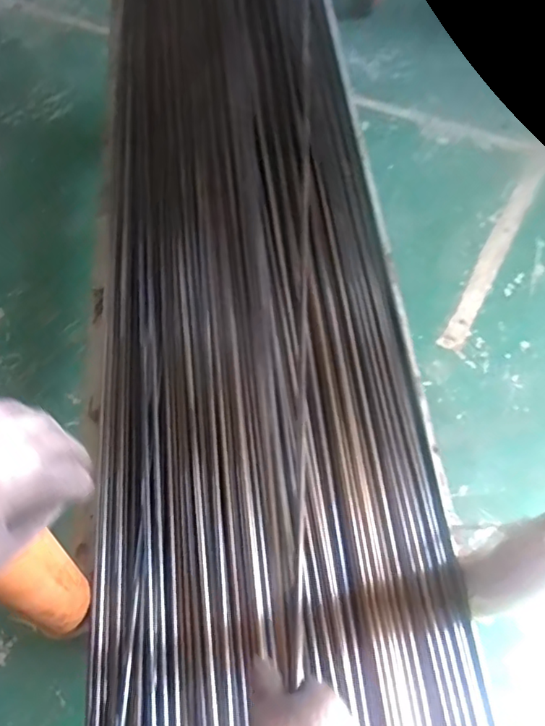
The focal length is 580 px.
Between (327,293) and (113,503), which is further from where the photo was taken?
(327,293)

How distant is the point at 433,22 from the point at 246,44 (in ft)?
4.430

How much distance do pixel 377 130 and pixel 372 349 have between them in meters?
1.500

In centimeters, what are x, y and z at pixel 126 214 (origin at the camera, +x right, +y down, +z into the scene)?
(-30.0, -29.8, 118.0)

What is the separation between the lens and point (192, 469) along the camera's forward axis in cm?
88.3

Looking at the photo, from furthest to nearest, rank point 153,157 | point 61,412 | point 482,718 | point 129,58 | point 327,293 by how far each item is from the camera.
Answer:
1. point 61,412
2. point 129,58
3. point 153,157
4. point 327,293
5. point 482,718

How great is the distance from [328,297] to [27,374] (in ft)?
3.489

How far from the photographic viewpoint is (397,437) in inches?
35.40

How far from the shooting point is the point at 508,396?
1684mm

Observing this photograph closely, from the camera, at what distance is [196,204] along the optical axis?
115.4cm

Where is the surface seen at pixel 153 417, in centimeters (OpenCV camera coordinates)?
(-19.9, 9.3, 93.6)

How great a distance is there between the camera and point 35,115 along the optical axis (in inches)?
84.95

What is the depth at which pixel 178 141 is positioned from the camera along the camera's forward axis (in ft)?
4.047

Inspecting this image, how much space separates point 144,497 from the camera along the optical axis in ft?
2.857

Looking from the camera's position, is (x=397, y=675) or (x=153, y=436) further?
(x=153, y=436)

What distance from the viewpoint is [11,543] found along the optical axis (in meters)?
0.358

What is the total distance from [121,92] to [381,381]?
3.041 feet

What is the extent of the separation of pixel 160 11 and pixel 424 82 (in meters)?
1.213

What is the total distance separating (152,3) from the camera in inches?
59.24

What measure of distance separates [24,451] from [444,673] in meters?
0.629

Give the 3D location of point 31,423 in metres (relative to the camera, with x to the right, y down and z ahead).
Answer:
(-0.168, 0.042, 0.382)

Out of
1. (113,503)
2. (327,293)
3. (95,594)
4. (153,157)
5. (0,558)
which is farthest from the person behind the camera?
(153,157)

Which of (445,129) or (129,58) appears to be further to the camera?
(445,129)
